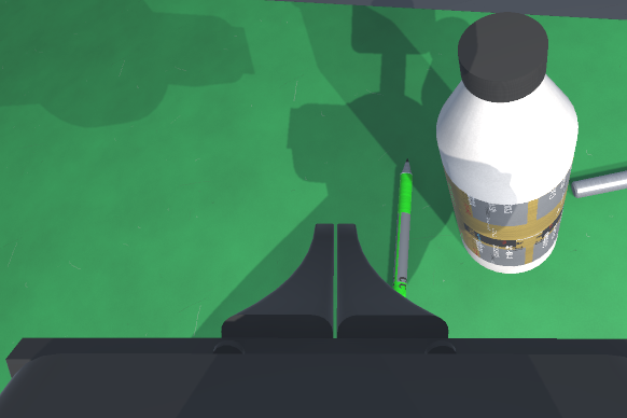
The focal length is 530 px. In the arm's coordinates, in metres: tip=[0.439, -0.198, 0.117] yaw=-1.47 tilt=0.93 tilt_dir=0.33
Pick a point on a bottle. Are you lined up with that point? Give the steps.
Bottle: at (506, 143)
Spot straight below the gripper: (430, 346)
Offset right in the picture ≈ 0.051 m
Offset up in the picture ≈ 0.049 m
Picture right, in the arm's axes = (cos(yaw), sin(yaw)) = (cos(-1.47), sin(-1.47)) = (0.101, -0.995)
Picture up, in the arm's axes = (-sin(yaw), cos(yaw)) = (0.995, 0.101)
Move = offset right * picture right + offset up * picture up = 0.051 * (0.101, -0.995) + 0.049 * (0.995, 0.101) = (0.054, -0.046) m
Goal = tip + move = (0.439, -0.198) + (0.054, -0.046) = (0.493, -0.244) m
Distance to move = sqrt(0.054^2 + (-0.046)^2) = 0.071 m
Lined up (within 0.02 m)? 0.071 >= 0.02, so no
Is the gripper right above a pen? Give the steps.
Pen: at (403, 231)
Spot straight below the gripper: (430, 346)
Offset right in the picture ≈ -0.011 m
Offset up in the picture ≈ 0.070 m
Picture right, in the arm's axes = (cos(yaw), sin(yaw)) = (cos(-1.47), sin(-1.47)) = (0.101, -0.995)
Picture up, in the arm's axes = (-sin(yaw), cos(yaw)) = (0.995, 0.101)
Move = offset right * picture right + offset up * picture up = -0.011 * (0.101, -0.995) + 0.070 * (0.995, 0.101) = (0.069, 0.018) m
Goal = tip + move = (0.439, -0.198) + (0.069, 0.018) = (0.508, -0.180) m
Distance to move = sqrt(0.069^2 + 0.018^2) = 0.071 m
Lined up (within 0.02 m)? 0.071 >= 0.02, so no
